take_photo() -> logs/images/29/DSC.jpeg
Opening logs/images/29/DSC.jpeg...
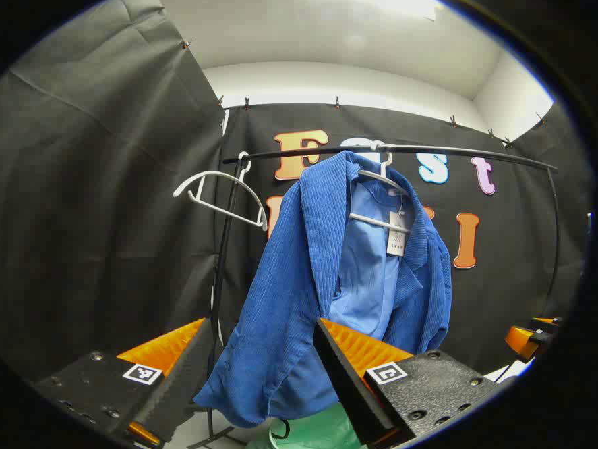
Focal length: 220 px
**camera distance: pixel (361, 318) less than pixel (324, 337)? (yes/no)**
no

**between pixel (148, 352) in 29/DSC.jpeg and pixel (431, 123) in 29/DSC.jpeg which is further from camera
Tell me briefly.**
Pixel (431, 123) in 29/DSC.jpeg is the more distant one.

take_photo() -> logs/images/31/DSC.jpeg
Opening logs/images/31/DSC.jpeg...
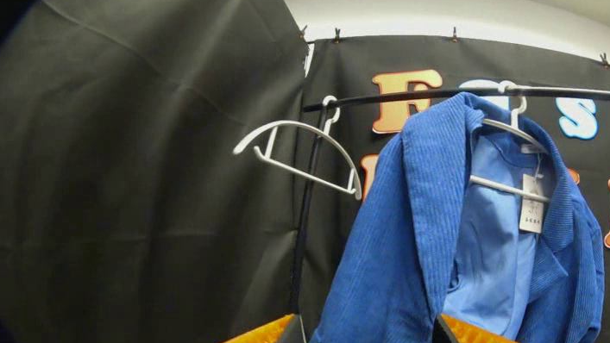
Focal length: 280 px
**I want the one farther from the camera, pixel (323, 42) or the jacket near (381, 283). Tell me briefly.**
pixel (323, 42)

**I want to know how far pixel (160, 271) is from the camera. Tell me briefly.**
It's about 53.2 centimetres away.

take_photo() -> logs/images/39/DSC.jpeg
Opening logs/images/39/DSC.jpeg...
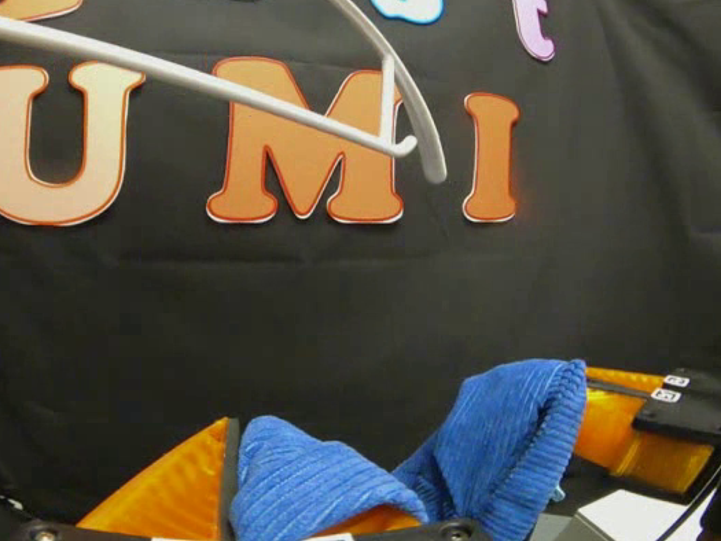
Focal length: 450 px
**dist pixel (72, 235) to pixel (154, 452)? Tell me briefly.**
Around 51.2 centimetres, point to point.

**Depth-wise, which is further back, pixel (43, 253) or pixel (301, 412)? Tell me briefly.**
It's pixel (301, 412).

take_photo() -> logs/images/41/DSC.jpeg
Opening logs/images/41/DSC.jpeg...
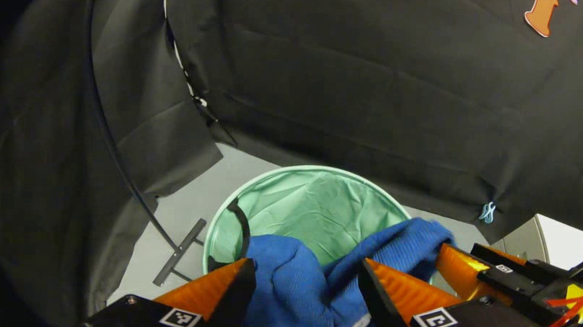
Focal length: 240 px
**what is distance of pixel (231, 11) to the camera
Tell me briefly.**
Around 56.7 centimetres.

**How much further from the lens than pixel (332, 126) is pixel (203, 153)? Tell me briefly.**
My estimate is 14.2 centimetres.

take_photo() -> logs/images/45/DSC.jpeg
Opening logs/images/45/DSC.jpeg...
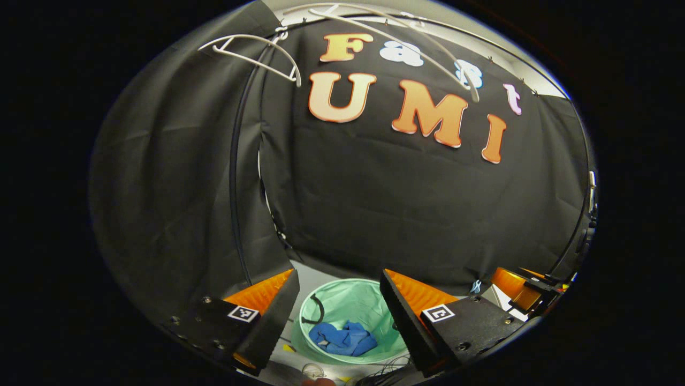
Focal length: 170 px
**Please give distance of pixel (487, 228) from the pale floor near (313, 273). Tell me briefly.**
That's roughly 117.9 centimetres.

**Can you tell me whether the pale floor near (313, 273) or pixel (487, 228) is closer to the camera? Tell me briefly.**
Pixel (487, 228).

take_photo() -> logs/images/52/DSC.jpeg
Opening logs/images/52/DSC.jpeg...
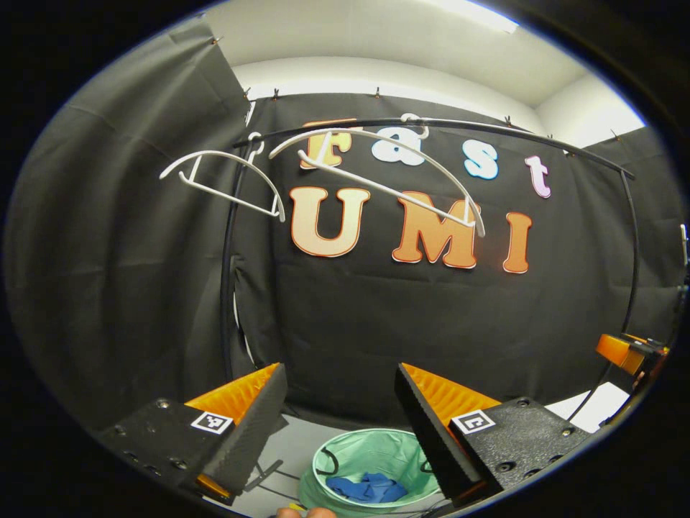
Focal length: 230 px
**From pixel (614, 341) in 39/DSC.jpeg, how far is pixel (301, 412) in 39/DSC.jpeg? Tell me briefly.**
approx 86.2 centimetres

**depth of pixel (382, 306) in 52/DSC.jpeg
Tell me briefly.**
It's about 85.0 centimetres away.

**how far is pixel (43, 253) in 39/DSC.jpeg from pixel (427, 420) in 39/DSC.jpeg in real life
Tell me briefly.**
I'd say 84.4 centimetres.

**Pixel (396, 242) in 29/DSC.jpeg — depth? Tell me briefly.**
About 40.2 centimetres from the camera.

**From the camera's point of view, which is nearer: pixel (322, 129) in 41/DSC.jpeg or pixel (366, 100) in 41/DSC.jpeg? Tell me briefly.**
Pixel (366, 100) in 41/DSC.jpeg, I think.

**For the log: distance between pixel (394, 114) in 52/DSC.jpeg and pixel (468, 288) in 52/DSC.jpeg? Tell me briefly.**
My estimate is 90.1 centimetres.

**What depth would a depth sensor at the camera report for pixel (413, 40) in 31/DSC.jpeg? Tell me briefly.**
103.9 centimetres from the camera.

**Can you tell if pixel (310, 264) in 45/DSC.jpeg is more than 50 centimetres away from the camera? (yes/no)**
yes

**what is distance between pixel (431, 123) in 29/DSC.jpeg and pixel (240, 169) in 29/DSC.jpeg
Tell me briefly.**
Around 111.1 centimetres.

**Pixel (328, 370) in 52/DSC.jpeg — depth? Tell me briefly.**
I'd estimate 90.8 centimetres.

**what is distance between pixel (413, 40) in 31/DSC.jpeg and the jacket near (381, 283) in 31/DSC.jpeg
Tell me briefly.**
About 120.6 centimetres, straight-line.

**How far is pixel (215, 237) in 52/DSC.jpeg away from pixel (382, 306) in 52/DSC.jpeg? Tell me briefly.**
approx 72.2 centimetres

